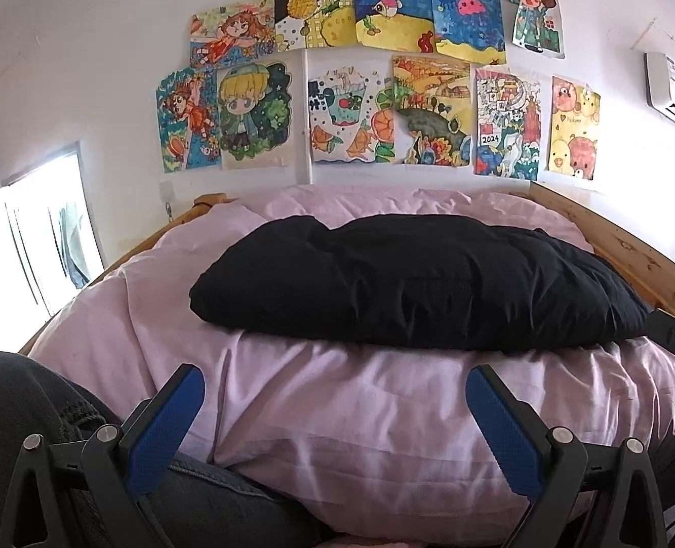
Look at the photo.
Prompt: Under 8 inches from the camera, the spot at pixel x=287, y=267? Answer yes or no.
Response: No

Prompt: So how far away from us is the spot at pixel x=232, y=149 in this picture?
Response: 38.1 inches

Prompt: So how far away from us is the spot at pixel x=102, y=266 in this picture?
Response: 50.7 inches

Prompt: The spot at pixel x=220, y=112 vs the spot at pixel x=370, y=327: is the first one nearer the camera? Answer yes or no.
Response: No

